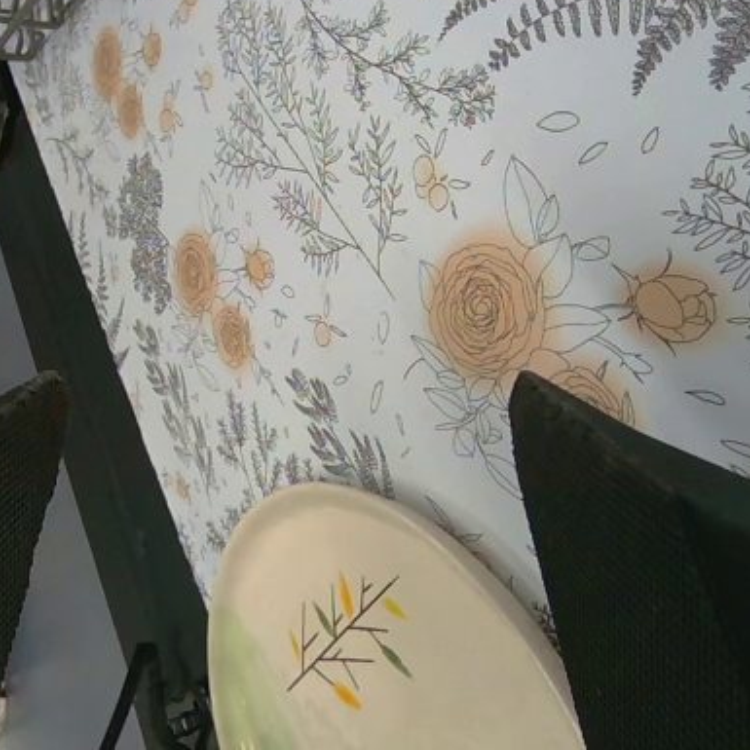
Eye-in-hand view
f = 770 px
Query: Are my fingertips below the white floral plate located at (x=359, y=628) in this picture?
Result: no
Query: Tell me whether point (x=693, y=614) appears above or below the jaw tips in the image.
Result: below
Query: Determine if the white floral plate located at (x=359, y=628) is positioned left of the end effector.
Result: no
